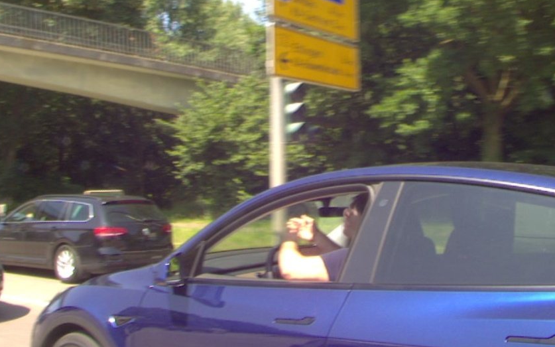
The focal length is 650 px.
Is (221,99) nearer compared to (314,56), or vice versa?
(314,56)

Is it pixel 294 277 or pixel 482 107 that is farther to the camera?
pixel 482 107

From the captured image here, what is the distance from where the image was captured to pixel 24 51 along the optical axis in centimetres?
2152

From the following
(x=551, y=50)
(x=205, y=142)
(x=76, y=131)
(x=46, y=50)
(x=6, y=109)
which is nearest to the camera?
(x=551, y=50)

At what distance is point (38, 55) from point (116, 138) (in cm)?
1566

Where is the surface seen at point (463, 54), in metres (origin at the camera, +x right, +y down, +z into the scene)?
(5.07, -3.09, 17.59)

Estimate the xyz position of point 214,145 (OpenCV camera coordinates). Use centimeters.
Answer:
(-225, -95, 2358)

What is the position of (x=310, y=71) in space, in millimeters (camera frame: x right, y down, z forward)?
(710, -2033, 13701)

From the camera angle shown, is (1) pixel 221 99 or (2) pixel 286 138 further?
(1) pixel 221 99

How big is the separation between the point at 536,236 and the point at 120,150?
34.1 metres

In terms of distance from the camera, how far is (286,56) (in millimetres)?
13089

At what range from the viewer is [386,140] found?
73.1 ft

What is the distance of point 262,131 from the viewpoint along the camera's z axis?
2217 cm

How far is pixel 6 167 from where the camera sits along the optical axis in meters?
27.6

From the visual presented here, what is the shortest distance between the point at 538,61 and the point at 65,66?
49.5ft

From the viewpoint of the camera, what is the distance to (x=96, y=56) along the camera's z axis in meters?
22.1

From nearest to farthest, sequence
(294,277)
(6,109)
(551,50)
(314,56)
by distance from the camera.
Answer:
(294,277) < (314,56) < (551,50) < (6,109)

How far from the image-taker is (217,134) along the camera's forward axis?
22.3 metres

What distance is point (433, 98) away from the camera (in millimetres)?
17842

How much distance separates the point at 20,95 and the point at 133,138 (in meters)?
9.90

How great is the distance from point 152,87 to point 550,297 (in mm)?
21796

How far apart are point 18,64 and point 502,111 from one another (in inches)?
606

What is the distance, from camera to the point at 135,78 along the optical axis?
2379cm
